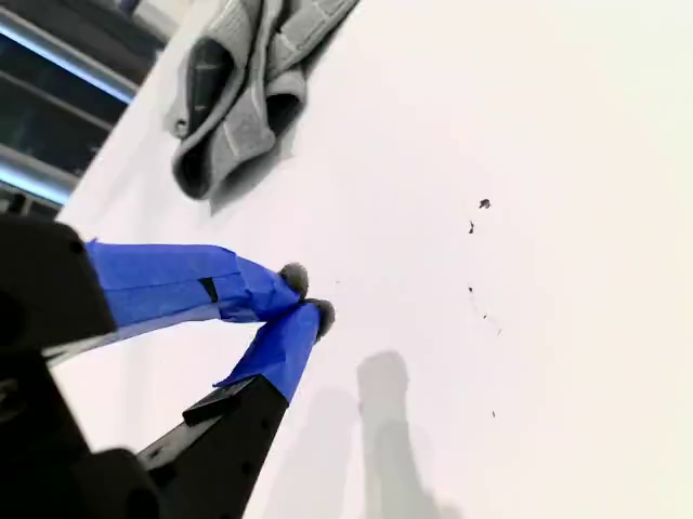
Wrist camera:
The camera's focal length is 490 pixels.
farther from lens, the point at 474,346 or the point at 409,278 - The point at 409,278
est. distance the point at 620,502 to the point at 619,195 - 7.4 cm
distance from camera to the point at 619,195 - 13.0 cm
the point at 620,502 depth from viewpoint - 10.4 cm
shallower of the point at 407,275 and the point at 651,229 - The point at 651,229
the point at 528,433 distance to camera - 12.3 cm
